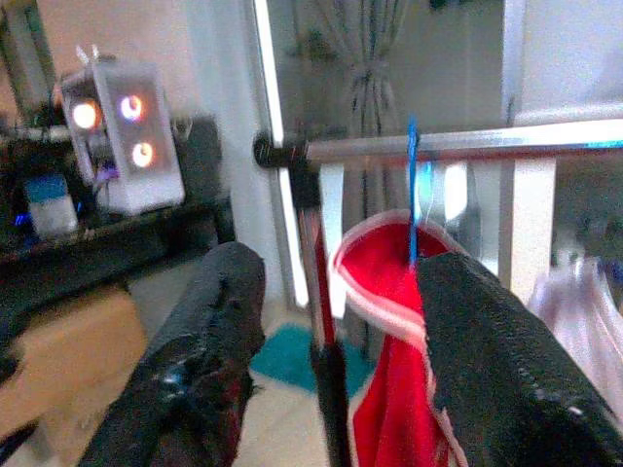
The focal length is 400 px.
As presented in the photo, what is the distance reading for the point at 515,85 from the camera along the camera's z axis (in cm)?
103.3

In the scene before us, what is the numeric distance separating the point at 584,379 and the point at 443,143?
21.6 centimetres

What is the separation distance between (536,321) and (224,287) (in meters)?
0.058

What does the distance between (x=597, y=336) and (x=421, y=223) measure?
0.144m

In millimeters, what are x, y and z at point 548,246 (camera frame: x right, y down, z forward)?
(493, 35, 821)

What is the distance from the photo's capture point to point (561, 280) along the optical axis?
292 millimetres

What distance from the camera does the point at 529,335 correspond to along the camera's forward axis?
0.216 ft

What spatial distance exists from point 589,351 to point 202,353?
28.3 centimetres

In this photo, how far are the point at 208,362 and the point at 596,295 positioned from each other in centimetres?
28.7

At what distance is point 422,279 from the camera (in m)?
0.095

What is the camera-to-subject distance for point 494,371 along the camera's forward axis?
0.064 meters

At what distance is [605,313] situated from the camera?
252 mm

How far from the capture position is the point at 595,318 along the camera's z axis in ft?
0.848

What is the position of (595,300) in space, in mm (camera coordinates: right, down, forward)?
(188, 47, 262)

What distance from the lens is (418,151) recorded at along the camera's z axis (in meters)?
0.269

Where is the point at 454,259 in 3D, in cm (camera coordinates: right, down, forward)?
(3.2, 0.7, 8.9)

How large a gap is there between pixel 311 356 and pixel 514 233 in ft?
2.010

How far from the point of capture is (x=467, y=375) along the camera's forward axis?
7.1 centimetres
